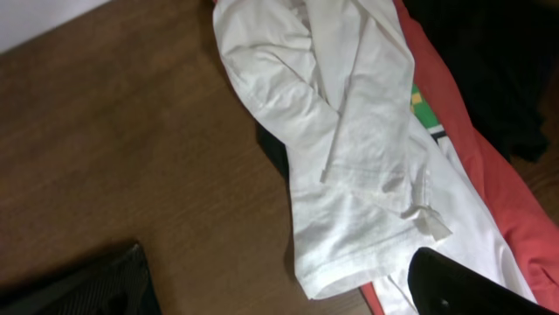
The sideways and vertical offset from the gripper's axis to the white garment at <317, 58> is 37 millimeters to the right and 44 millimeters up.
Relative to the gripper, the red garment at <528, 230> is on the right.
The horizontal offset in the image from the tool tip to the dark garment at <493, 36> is 233 millimeters to the right.
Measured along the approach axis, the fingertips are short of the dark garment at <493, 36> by 260 millimeters.
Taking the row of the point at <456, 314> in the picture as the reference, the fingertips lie above it.
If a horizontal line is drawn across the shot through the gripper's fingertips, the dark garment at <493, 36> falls above it.
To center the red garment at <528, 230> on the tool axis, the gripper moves 236 millimeters to the right and 102 millimeters down.
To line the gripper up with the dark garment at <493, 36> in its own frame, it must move 63 millimeters up.
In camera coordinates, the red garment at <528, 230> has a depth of 264 millimeters.
